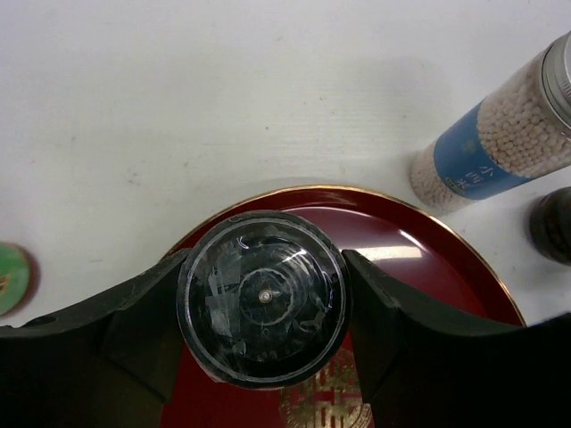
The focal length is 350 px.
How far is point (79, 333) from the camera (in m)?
0.064
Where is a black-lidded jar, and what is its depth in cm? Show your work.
Location: (550, 218)
Edges: (550, 193), (550, 259)
Apparent span = 259 - 193 = 66 px
Physical span ≈ 5.3 cm
Depth = focal length × physical span / apparent span = 350 × 5.3 / 66 = 28.1 cm
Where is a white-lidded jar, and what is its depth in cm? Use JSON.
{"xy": [512, 140], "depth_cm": 18.6}
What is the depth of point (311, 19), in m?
0.319
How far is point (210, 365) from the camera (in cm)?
11.5
